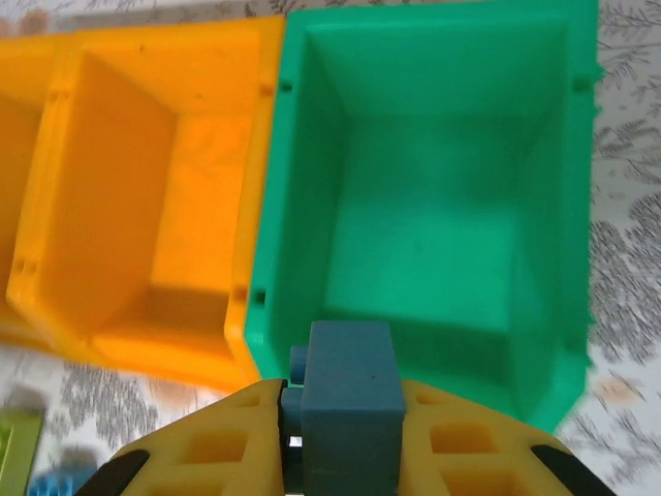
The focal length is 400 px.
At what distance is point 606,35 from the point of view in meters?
0.212

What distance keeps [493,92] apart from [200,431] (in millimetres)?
197

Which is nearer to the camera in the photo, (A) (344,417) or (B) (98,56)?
(A) (344,417)

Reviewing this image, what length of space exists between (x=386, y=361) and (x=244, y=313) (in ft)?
0.311

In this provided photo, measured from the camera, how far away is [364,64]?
19.4 cm

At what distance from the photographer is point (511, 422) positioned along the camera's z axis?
6.9 cm

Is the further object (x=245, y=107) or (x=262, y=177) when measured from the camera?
(x=245, y=107)

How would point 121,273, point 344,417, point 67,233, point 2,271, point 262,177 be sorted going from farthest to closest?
point 2,271
point 121,273
point 67,233
point 262,177
point 344,417

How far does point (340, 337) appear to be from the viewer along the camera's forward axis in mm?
88

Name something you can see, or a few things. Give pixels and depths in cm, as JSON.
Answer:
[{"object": "blue lego", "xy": [351, 393], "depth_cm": 7.1}, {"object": "green bin", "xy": [547, 207], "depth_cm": 15.1}]

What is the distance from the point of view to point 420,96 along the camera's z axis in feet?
0.697

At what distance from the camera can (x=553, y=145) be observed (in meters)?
0.152

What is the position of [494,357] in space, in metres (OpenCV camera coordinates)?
(0.082, 0.056, 0.205)

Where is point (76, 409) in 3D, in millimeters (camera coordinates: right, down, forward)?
(-175, 110, 272)

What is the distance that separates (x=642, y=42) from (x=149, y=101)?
283 mm

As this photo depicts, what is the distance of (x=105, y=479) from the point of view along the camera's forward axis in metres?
0.055

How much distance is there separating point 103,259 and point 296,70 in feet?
0.496

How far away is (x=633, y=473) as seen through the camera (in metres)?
0.186
